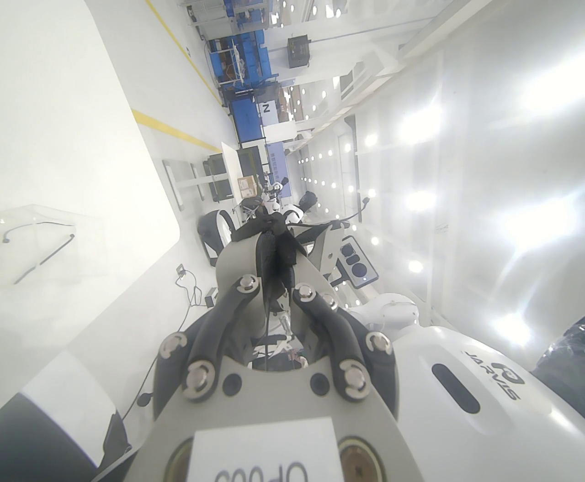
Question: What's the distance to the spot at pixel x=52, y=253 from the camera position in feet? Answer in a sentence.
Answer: From the viewpoint of this photo, the spot at pixel x=52, y=253 is 0.9 ft away.

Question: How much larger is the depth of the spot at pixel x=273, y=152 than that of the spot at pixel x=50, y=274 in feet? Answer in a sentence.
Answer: The front-to-back separation from the spot at pixel x=50, y=274 back to the spot at pixel x=273, y=152 is 18.8 ft.

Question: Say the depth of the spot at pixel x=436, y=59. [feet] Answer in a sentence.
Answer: The spot at pixel x=436, y=59 has a depth from the camera of 11.7 ft.

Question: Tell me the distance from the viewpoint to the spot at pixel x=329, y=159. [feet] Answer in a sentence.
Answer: Relative to the camera, the spot at pixel x=329, y=159 sits at a depth of 21.5 ft.

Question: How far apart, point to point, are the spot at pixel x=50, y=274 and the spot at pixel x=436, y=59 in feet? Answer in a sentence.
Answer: In the real scene, the spot at pixel x=50, y=274 and the spot at pixel x=436, y=59 are separated by 18.0 ft, point to point.

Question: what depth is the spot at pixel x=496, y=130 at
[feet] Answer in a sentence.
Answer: The spot at pixel x=496, y=130 appears at a camera distance of 9.6 ft.

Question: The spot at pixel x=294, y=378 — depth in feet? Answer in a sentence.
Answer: The spot at pixel x=294, y=378 is at a depth of 0.2 ft.

